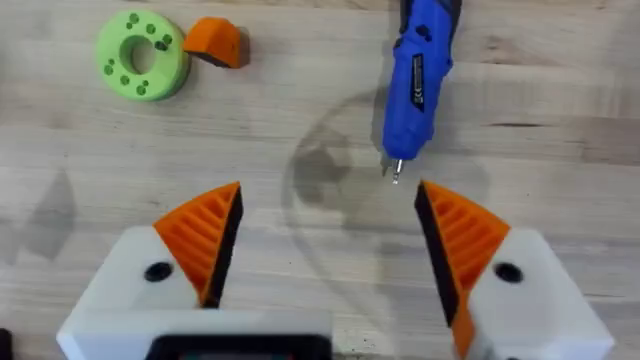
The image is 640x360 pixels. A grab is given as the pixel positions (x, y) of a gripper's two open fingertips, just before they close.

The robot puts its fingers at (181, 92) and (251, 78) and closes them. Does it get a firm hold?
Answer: No

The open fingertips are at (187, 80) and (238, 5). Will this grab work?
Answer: Yes

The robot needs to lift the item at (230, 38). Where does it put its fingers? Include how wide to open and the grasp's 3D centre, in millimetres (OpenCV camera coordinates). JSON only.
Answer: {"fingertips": [[181, 1], [239, 79]], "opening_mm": 82, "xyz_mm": [-99, -117, 319]}

